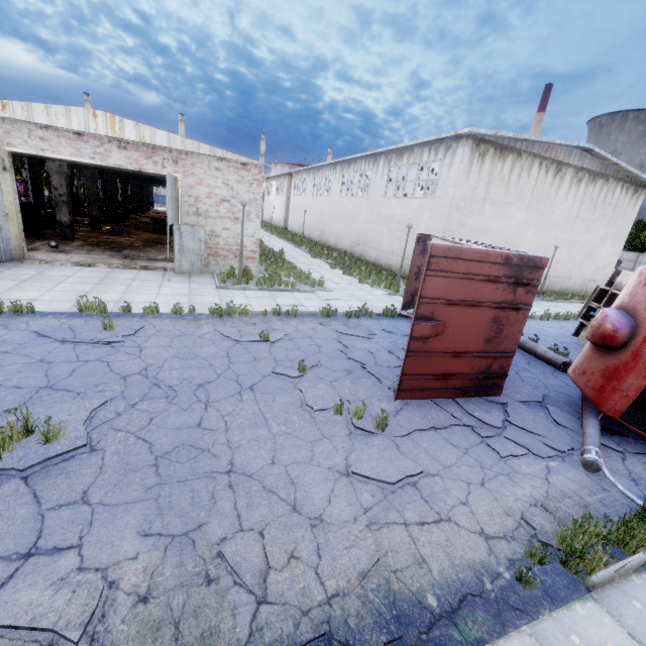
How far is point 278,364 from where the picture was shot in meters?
7.34

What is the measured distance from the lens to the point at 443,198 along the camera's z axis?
57.9ft

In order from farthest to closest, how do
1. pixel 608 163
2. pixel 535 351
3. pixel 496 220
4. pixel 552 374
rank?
pixel 608 163 > pixel 496 220 > pixel 535 351 > pixel 552 374

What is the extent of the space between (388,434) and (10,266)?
47.9ft

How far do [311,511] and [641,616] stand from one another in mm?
3470

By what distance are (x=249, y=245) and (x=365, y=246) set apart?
40.8ft

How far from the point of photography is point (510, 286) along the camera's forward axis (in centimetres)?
621

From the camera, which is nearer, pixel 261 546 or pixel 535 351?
pixel 261 546

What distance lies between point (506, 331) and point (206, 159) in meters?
13.2

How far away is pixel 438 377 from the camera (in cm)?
649

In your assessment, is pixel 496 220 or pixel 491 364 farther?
pixel 496 220

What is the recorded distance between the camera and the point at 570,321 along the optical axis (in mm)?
15648

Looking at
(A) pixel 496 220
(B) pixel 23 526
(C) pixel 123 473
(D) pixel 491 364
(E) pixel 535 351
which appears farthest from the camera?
(A) pixel 496 220

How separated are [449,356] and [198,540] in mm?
5146

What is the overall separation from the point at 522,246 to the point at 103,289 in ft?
72.5

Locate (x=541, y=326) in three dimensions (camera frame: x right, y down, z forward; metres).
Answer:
(9.43, 0.15, 13.94)

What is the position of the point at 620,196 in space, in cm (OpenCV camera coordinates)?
(1987, -847, 2159)

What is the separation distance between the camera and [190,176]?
537 inches

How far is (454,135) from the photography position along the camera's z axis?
16.6m

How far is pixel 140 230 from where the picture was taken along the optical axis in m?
25.7

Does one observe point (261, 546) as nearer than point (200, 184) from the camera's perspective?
Yes

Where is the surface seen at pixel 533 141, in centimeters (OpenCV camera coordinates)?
(1137, -979, 1745)

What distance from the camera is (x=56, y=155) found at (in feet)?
39.2
